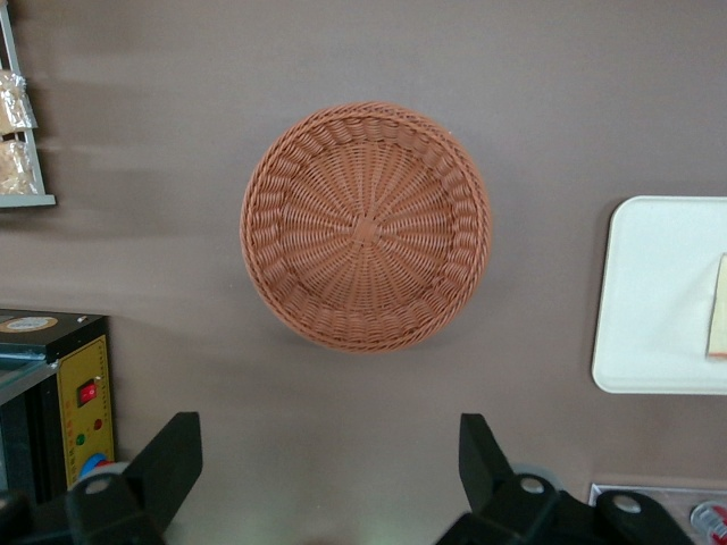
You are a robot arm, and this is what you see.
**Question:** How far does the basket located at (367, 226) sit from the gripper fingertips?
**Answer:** 0.408 m.

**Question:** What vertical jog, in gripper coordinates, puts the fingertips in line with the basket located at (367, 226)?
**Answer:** 0.051 m up.

